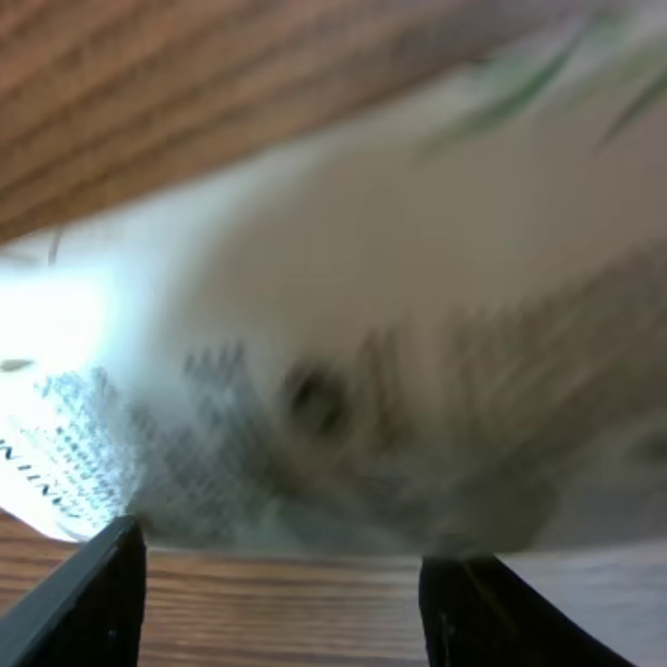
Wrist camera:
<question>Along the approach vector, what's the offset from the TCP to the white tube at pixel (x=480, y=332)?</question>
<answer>1.8cm</answer>
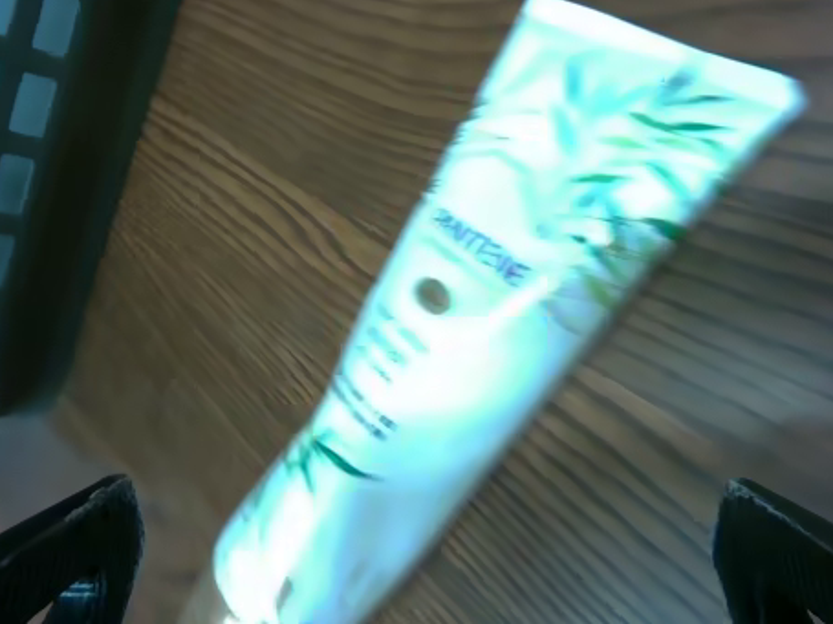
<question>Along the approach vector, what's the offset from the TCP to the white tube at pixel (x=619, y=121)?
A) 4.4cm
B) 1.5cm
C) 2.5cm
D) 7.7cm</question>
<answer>D) 7.7cm</answer>
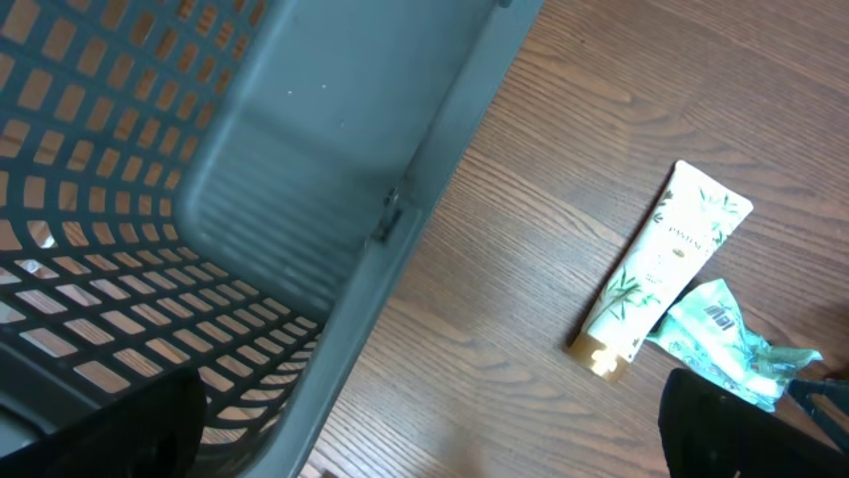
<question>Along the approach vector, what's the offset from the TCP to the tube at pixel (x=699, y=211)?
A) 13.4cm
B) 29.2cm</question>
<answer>B) 29.2cm</answer>
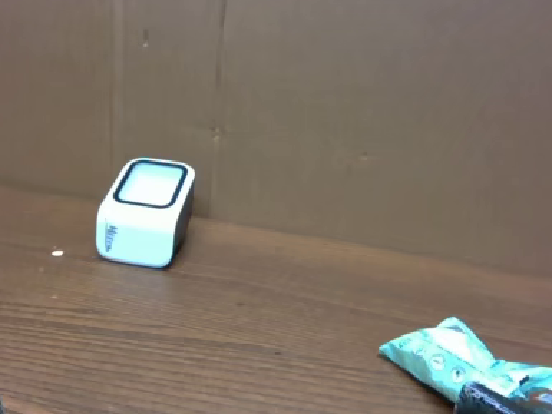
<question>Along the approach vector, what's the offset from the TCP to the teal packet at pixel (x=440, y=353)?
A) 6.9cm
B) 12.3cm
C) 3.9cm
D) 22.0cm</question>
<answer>D) 22.0cm</answer>
